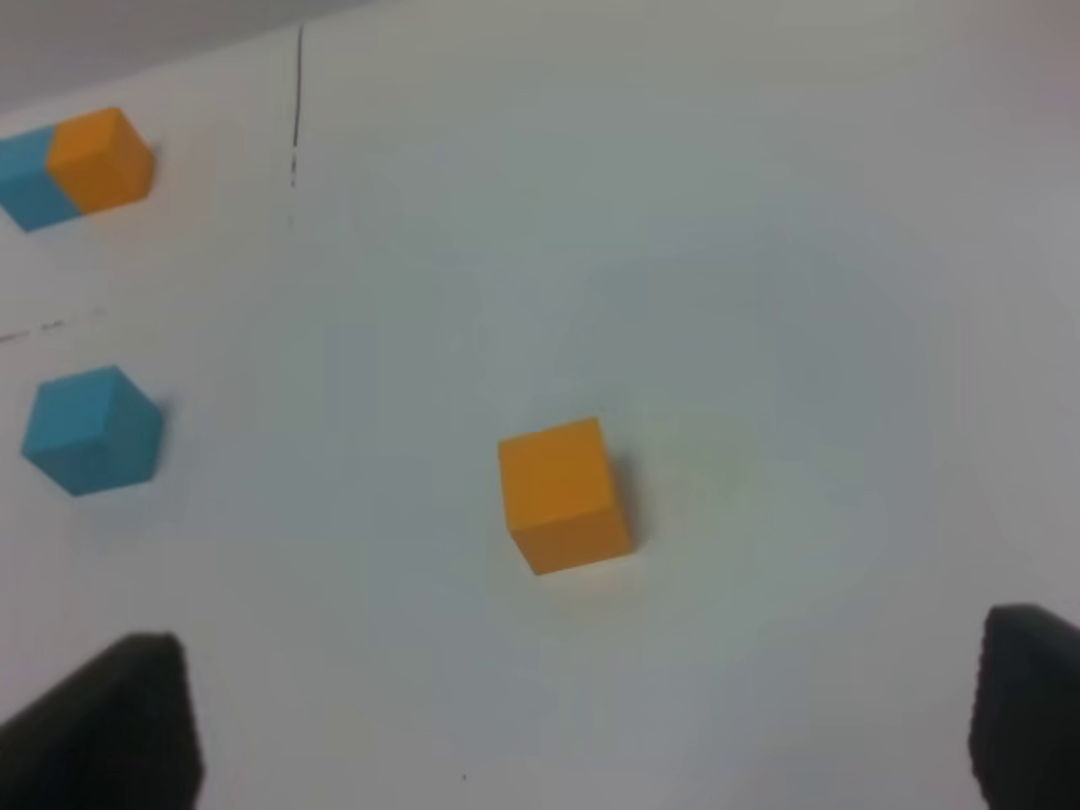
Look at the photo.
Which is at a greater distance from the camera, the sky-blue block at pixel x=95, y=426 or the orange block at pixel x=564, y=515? Probably the sky-blue block.
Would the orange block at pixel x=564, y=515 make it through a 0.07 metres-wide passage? yes
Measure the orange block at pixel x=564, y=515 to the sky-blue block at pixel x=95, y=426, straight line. Roughly 19 centimetres.
